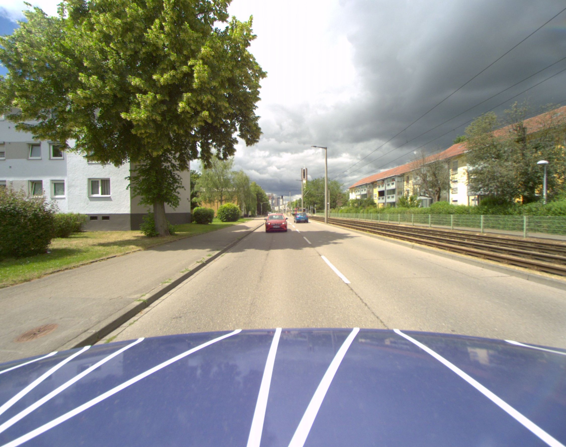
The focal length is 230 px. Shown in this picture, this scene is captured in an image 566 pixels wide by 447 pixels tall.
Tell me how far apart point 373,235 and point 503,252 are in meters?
6.99

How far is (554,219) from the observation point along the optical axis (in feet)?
41.6

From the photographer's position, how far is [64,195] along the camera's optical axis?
15.1 meters

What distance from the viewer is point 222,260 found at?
8272 millimetres

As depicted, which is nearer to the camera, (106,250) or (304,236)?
(106,250)

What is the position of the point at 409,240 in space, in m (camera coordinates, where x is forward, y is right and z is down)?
(13.49, 7.34, 0.97)

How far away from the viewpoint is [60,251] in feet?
27.4

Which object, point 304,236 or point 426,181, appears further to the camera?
point 426,181

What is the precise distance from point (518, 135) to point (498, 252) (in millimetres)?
11588

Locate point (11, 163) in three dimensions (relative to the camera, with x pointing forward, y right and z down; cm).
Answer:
(1496, -1825, -406)

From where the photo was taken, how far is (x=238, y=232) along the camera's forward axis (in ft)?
59.8

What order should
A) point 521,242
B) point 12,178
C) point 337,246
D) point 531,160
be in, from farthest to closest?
1. point 12,178
2. point 531,160
3. point 521,242
4. point 337,246

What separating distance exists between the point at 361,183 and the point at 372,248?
5910 centimetres

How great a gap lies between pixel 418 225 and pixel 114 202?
79.9 ft

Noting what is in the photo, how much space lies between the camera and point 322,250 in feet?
32.9

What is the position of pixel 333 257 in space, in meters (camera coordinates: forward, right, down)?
(8.45, 1.84, 1.22)

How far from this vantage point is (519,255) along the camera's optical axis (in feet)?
29.6

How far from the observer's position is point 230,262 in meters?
8.05

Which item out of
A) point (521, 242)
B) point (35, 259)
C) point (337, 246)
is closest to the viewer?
point (35, 259)

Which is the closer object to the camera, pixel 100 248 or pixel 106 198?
pixel 100 248

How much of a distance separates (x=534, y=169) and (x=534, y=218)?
2910 millimetres

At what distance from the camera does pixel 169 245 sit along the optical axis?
10751mm

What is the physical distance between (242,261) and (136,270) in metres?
3.16
